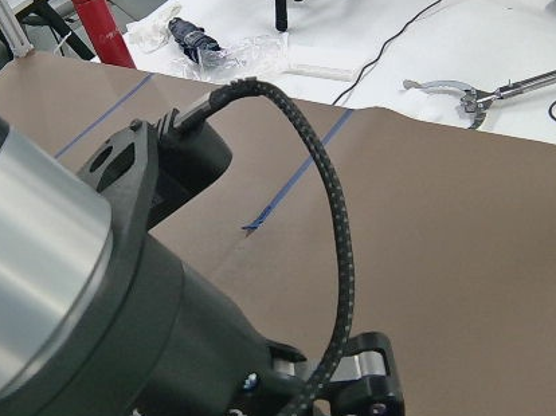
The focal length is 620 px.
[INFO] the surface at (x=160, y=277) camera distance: 226mm
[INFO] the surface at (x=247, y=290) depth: 673mm
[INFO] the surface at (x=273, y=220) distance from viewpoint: 739mm
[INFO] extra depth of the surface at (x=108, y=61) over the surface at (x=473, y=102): 298mm
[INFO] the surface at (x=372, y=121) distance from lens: 825mm
